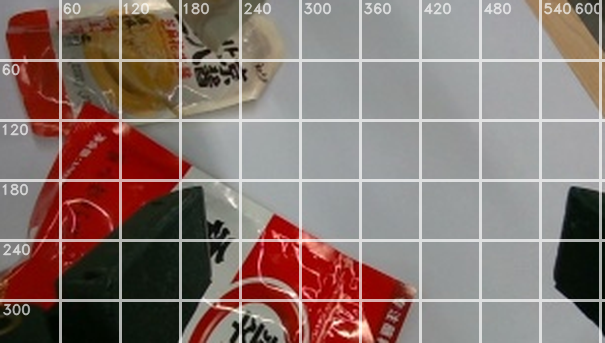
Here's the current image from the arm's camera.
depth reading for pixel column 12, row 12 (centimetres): 28.9
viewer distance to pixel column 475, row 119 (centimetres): 33.5
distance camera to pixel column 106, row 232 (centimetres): 23.4
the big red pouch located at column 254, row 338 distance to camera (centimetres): 24.4
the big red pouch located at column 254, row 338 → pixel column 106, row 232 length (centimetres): 9.7
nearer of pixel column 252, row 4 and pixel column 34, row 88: pixel column 252, row 4
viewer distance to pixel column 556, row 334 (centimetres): 28.3
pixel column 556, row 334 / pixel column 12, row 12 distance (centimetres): 41.7
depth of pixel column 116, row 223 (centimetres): 23.7
